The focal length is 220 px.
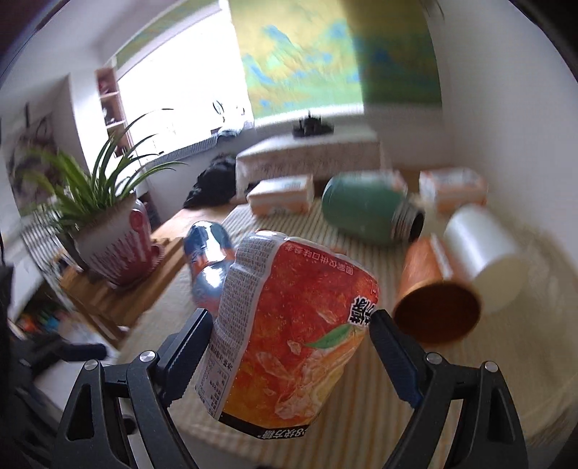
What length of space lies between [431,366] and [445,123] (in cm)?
187.8

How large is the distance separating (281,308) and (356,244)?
0.735 feet

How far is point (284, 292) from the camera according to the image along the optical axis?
8.8cm

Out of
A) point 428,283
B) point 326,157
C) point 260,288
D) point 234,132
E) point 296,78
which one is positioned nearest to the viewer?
point 260,288

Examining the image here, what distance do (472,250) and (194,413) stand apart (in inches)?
10.95

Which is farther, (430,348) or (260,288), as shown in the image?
(430,348)

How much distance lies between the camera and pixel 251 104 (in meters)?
1.479

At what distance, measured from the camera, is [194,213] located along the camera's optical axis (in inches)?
56.02

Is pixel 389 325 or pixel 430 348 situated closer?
pixel 389 325

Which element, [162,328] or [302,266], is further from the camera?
[162,328]

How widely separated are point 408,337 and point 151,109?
11.505 ft

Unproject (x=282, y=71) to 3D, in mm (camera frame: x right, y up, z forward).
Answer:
(-59, 1327, 1267)

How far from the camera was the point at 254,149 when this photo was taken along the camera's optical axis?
114.0 centimetres

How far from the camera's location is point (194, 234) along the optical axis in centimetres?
25.5

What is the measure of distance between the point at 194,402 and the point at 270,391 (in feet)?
0.399

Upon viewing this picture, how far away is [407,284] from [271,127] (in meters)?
1.734

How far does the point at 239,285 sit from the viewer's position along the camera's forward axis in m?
0.097

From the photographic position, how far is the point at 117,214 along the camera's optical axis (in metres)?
0.274

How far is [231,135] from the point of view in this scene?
1611 millimetres

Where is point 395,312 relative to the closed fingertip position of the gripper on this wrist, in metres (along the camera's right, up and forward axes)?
(0.079, -0.011, 0.021)

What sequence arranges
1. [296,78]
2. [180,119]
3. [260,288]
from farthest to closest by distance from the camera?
1. [180,119]
2. [296,78]
3. [260,288]

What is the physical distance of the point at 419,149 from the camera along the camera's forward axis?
138.0cm

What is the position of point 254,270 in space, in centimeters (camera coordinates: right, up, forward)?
(-1.5, -0.9, 9.4)

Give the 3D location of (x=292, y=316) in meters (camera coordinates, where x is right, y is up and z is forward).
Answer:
(0.001, -0.027, 0.086)

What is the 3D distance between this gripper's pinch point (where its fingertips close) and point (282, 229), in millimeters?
237

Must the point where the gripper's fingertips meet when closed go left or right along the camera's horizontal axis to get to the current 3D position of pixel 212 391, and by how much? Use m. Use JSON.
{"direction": "left", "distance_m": 0.038}

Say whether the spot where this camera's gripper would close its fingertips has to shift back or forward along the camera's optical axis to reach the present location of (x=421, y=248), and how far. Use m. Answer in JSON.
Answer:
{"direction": "forward", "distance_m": 0.047}
